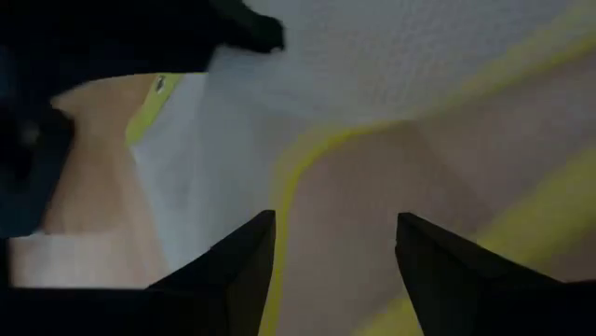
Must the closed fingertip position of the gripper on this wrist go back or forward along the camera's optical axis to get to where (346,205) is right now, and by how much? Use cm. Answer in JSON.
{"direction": "forward", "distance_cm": 3.6}

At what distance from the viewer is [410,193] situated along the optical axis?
0.421ft

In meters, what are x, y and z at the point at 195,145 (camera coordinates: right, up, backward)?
(-0.077, 0.019, -0.222)

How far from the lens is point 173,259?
0.734ft

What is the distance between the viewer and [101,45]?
99 mm

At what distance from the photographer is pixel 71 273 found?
1.087 feet

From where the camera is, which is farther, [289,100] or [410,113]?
[289,100]

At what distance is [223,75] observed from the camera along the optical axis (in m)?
0.21

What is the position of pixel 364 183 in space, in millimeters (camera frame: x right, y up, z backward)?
(30, -6, -141)

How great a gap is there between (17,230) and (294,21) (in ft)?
1.45

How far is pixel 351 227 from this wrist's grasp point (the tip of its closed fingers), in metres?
0.04

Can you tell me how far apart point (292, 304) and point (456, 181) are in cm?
10.1

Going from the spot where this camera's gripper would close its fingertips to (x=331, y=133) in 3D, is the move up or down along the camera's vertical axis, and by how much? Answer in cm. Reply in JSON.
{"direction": "up", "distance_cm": 3.8}

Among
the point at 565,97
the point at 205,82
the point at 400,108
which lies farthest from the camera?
the point at 205,82

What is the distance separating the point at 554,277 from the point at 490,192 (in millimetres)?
33

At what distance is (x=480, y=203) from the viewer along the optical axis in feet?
0.37

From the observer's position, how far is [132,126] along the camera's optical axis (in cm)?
27.9

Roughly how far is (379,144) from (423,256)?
6.7 cm

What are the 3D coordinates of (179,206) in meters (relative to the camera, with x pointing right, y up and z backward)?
(-0.091, -0.027, -0.226)

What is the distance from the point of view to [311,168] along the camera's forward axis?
0.525ft

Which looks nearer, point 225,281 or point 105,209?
point 225,281

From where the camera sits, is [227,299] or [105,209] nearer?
[227,299]

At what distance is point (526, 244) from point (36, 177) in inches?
18.35

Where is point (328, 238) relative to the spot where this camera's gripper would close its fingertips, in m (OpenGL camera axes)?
(0.004, -0.014, -0.040)

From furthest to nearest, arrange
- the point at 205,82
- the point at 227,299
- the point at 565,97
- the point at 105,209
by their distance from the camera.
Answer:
the point at 105,209 > the point at 205,82 > the point at 565,97 > the point at 227,299

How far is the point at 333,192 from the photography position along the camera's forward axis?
150 millimetres

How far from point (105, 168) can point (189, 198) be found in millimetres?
145
